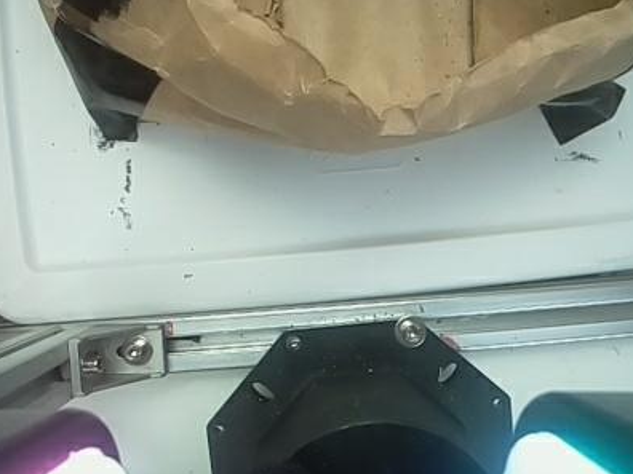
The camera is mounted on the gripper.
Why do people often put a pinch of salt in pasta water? To season the pasta
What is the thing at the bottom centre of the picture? A black, angular plate with holes
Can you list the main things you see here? Torn brown paper, black tape, a white surface, metal framing, screws, a black plate
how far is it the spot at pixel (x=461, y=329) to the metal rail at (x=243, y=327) 11.8 centimeters
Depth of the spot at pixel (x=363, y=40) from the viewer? 27.2 centimeters
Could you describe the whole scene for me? Crumpled brown paper with a torn edge sits at the top, with black tape-like pieces at its sides, on a white surface marked with dark scuffs. Below it runs a silver metal frame with a corner bracket and screws. A black plate is at the bottom, with dark shapes glowing pink and cyan in the lower corners.
